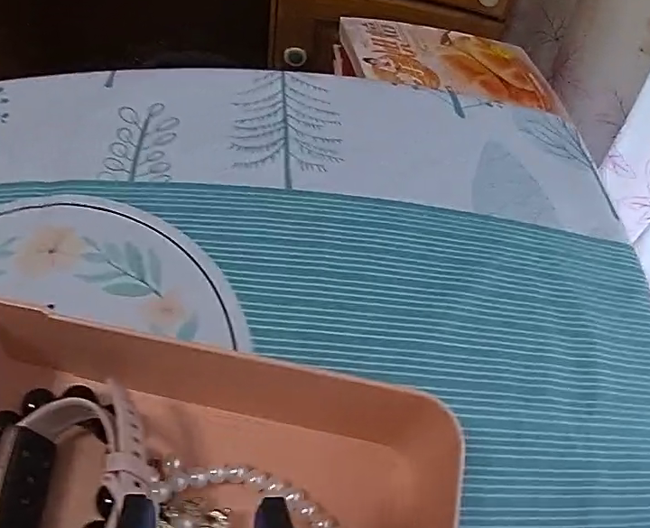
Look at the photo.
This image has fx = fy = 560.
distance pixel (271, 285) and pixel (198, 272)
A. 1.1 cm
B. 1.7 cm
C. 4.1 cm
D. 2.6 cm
C

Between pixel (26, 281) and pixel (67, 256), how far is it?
2.8 cm

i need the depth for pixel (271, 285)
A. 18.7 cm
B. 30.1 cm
B

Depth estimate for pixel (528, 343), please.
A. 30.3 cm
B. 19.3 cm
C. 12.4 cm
A

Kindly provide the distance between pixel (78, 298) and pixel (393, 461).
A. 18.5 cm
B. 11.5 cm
A

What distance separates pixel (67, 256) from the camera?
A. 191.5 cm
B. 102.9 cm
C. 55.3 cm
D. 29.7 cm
D

